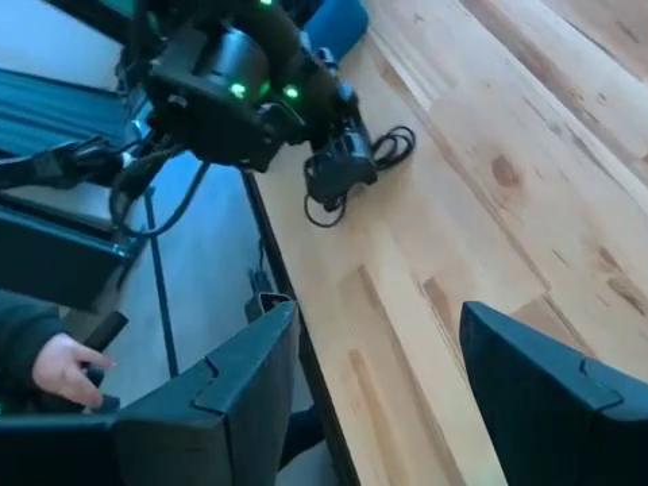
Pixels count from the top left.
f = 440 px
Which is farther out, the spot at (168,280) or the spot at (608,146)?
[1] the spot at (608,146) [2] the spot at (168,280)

[2]

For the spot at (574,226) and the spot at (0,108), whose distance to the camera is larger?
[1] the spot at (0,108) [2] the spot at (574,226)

[1]

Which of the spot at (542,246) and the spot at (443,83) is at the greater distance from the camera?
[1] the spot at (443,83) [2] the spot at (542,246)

[1]

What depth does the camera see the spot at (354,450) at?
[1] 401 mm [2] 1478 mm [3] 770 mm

[1]

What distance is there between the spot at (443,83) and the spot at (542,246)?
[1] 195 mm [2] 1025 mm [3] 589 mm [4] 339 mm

[1]

